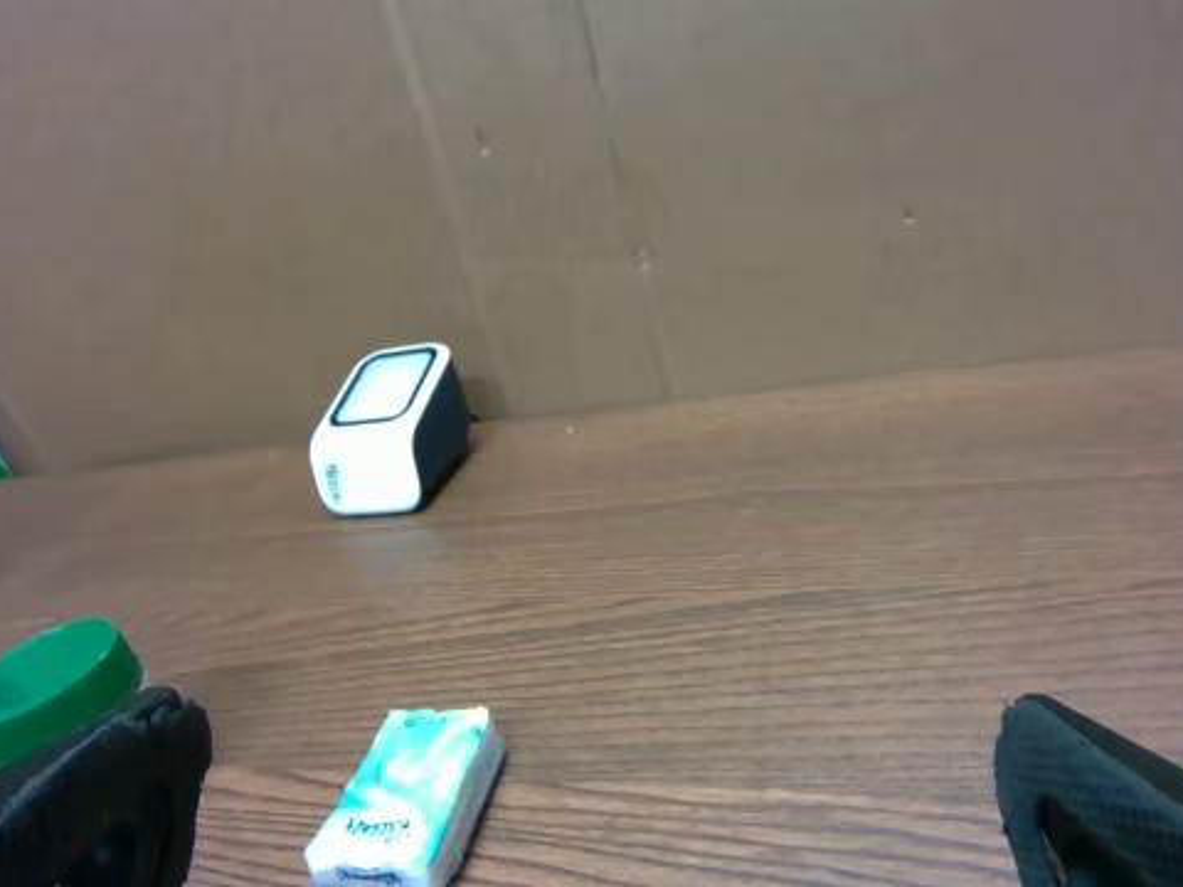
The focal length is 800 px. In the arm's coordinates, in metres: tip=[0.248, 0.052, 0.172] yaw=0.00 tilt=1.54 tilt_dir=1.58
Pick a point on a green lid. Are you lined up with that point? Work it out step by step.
Green lid: at (67, 676)
Spot straight below the gripper: below the picture
Offset right in the picture ≈ -0.261 m
Offset up in the picture ≈ 0.182 m
Picture right, in the arm's axes = (cos(yaw), sin(yaw)) = (cos(0.00), sin(0.00)) = (1.000, 0.000)
Picture up, in the arm's axes = (-sin(yaw), cos(yaw)) = (0.000, 1.000)
Move = offset right · picture right + offset up · picture up = -0.261 · (1.000, 0.000) + 0.182 · (0.000, 1.000) = (-0.261, 0.182) m
Target = tip + move = (0.248, 0.052) + (-0.261, 0.182) = (-0.013, 0.234) m
Length of the move = √((-0.261)² + 0.182²) = 0.318 m
Lined up (within 0.02 m)? 0.318 ≥ 0.02, so no
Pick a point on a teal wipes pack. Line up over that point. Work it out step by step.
Teal wipes pack: at (390, 838)
Spot straight below the gripper: below the picture
Offset right in the picture ≈ -0.122 m
Offset up in the picture ≈ 0.123 m
Picture right, in the arm's axes = (cos(yaw), sin(yaw)) = (cos(0.00), sin(0.00)) = (1.000, 0.000)
Picture up, in the arm's axes = (-sin(yaw), cos(yaw)) = (0.000, 1.000)
Move = offset right · picture right + offset up · picture up = -0.122 · (1.000, 0.000) + 0.123 · (0.000, 1.000) = (-0.122, 0.123) m
Target = tip + move = (0.248, 0.052) + (-0.122, 0.123) = (0.126, 0.175) m
Length of the move = √((-0.122)² + 0.123²) = 0.173 m
Lined up before moving (within 0.02 m)? 0.173 ≥ 0.02, so no
